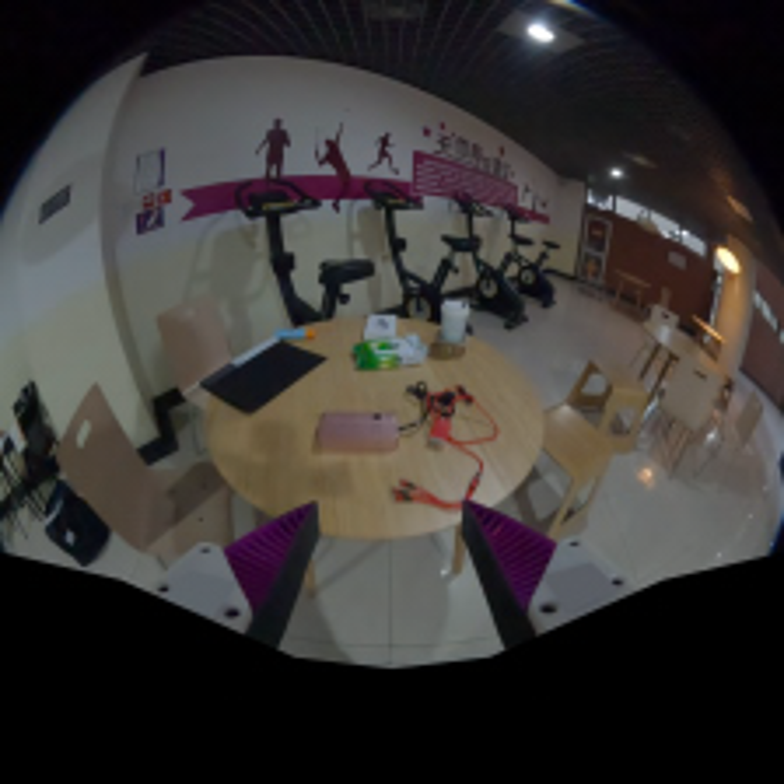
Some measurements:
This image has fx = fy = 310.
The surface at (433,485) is 0 millimeters above the table.
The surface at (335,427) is 33 millimeters above the table.
